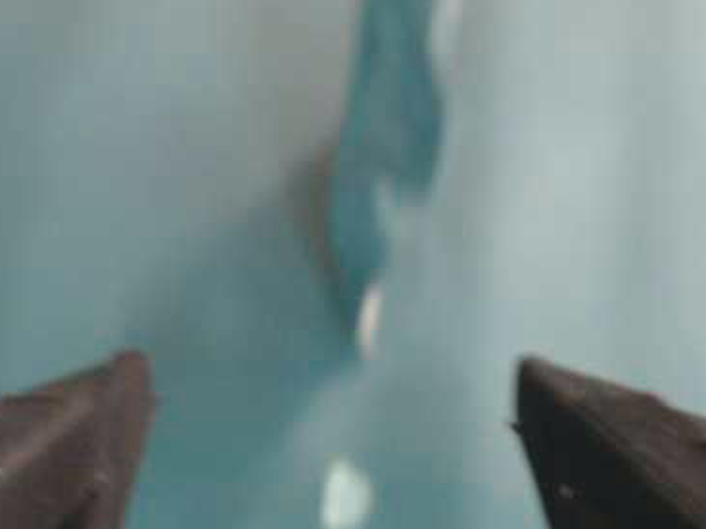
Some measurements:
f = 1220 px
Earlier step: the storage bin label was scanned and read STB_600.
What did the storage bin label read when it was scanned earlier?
The storage bin label read STB_600.
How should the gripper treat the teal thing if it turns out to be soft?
Grip it gently and lift slowly.
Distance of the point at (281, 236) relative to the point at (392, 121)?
Roughly 0.047 m
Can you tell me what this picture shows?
It is a very blurry close-up of a pale blue, teal-tinged surface with a darker teal strip near the top and two dark gripper fingers at the lower corners.
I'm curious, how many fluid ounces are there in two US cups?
16 fluid ounces
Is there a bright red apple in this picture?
No, there is no bright red apple in view.
